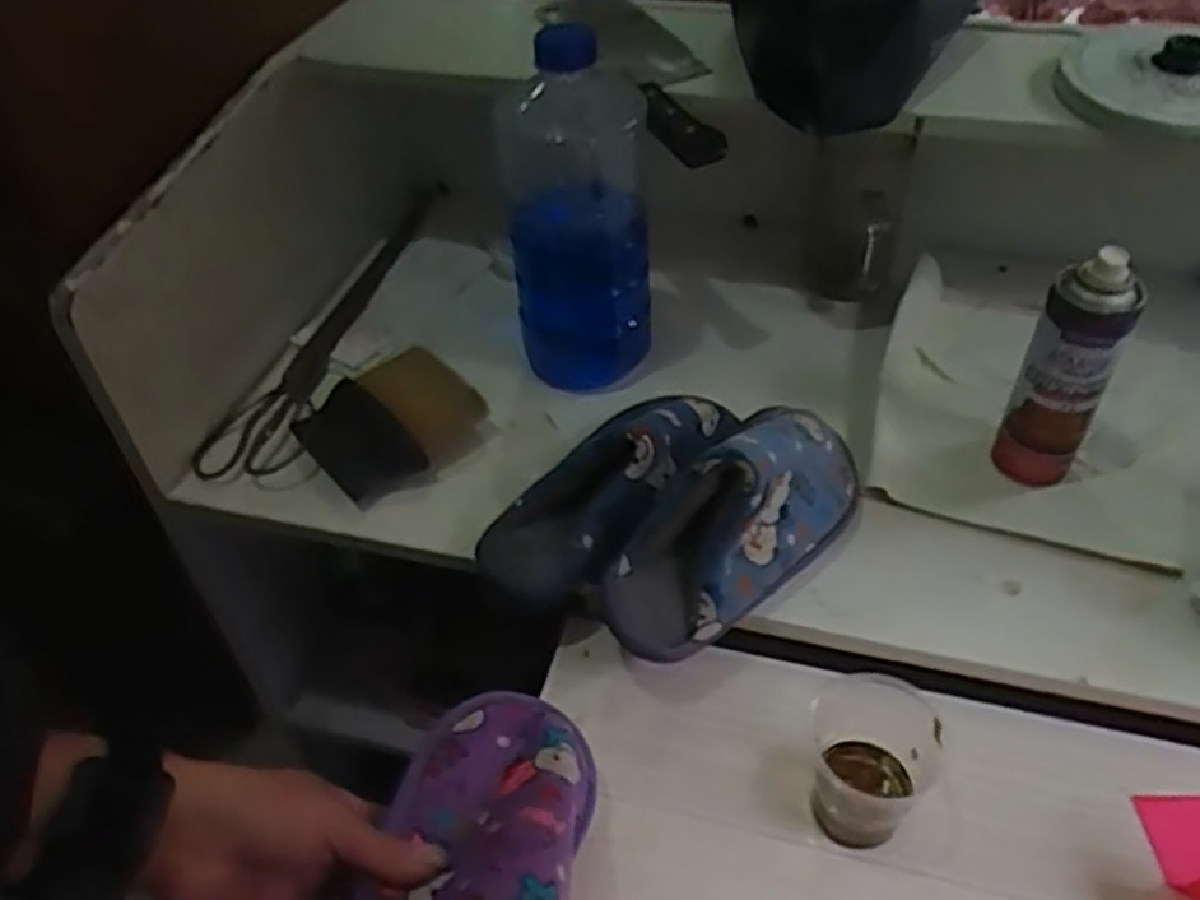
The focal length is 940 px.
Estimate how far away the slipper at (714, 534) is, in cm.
57.2
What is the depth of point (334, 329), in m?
0.803
